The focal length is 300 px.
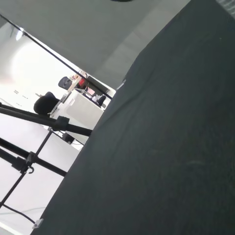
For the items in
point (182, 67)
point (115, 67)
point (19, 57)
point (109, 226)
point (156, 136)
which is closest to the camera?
point (109, 226)

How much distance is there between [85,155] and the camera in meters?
0.633

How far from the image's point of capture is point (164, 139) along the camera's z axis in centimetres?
32.7

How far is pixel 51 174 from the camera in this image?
7.294 feet

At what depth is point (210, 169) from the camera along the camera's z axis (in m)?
0.218

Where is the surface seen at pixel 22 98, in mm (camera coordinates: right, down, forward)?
(-2388, -478, 7763)

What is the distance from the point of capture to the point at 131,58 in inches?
84.95

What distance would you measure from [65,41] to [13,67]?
6.059 m

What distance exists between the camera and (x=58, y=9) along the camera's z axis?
6.564 ft

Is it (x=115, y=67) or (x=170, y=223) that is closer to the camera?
(x=170, y=223)

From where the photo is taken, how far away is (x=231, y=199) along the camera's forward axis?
0.179 m

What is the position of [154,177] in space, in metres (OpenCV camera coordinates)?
(0.036, 0.059, 0.290)

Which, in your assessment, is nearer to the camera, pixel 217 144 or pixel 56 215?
pixel 217 144

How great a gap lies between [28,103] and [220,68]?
7825mm

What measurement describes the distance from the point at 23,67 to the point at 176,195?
317.07 inches

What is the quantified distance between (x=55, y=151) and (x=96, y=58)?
33.65 inches

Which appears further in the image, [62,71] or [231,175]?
[62,71]

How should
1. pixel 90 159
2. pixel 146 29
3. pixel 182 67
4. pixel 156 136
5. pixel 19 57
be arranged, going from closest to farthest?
pixel 156 136 → pixel 182 67 → pixel 90 159 → pixel 146 29 → pixel 19 57

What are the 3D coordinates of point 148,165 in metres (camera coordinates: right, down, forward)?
(0.034, 0.052, 0.321)

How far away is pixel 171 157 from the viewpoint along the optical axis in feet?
0.940

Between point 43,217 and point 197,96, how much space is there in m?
0.425

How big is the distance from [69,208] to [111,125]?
19.5 centimetres

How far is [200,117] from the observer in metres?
0.287
